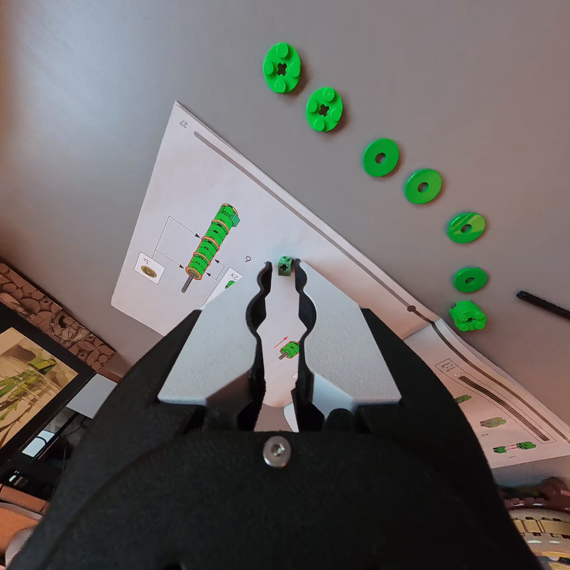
Tell me which of the black axle at <544, 304> and the grey table at <401, 61> sits nearer to the lens.
grey table
